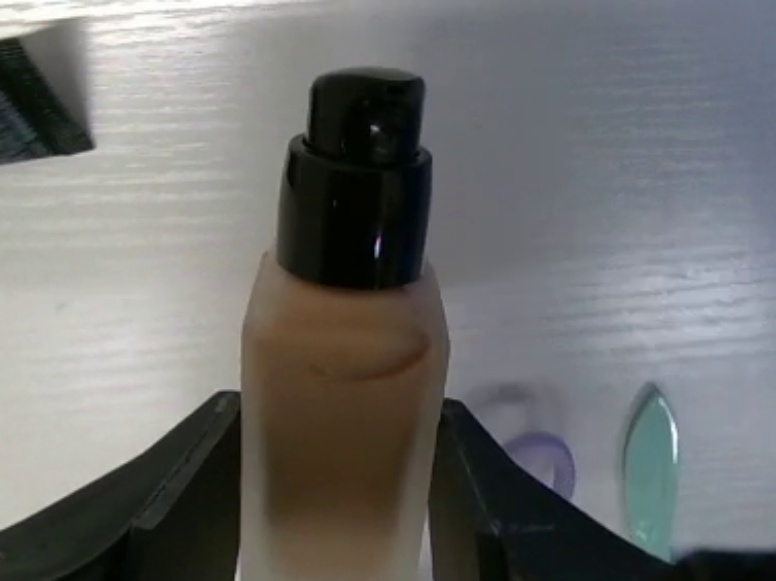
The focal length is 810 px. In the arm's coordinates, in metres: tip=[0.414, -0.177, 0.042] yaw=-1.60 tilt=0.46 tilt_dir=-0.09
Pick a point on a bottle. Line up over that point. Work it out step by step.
Bottle: at (346, 334)
Where the gripper would land: (333, 413)
Gap right in the picture ~ 0.003 m
Gap up in the picture ~ 0.025 m
Picture right, in the arm's axes = (cos(yaw), sin(yaw)) = (cos(-1.60), sin(-1.60)) = (-0.029, -1.000)
Picture up, in the arm's axes = (-sin(yaw), cos(yaw)) = (1.000, -0.029)
Move = gap right * picture right + gap up * picture up = 0.003 * (-0.029, -1.000) + 0.025 * (1.000, -0.029) = (0.025, -0.004) m
New position = tip + move = (0.414, -0.177) + (0.025, -0.004) = (0.439, -0.181) m
Distance to move = sqrt(0.025**2 + (-0.004)**2) = 0.025 m
Already lined up (within 0.02 m)? 0.025 >= 0.02, so no
